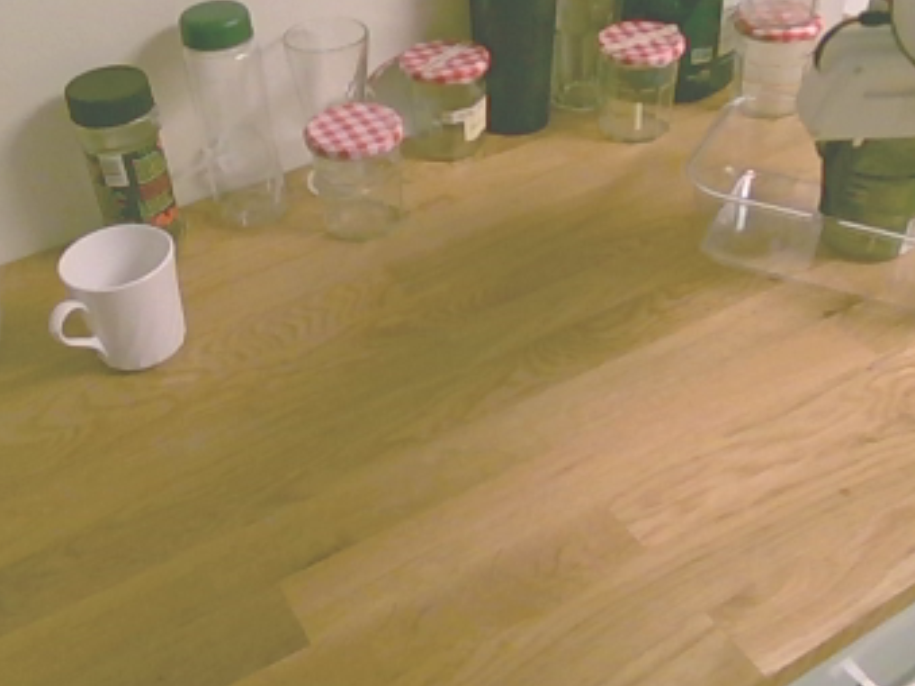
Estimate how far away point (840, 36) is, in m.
0.68
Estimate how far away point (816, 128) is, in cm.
72.1
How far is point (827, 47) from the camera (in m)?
0.69
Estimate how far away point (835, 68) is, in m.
0.69
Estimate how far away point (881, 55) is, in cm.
67.7
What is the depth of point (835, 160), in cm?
77.3
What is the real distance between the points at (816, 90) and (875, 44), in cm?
4.6
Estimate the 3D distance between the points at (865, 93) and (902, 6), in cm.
16.0
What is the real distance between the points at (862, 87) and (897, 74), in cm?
2.2
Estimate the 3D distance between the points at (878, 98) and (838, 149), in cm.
6.5
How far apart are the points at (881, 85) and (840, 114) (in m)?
0.03
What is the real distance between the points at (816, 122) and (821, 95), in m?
0.02
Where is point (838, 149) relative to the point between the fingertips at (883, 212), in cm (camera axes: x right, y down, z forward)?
-5.9, -4.1, -6.0
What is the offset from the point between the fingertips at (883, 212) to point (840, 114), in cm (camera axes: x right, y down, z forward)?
-7.6, -5.8, -11.0
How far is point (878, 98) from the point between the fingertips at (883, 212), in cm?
14.7
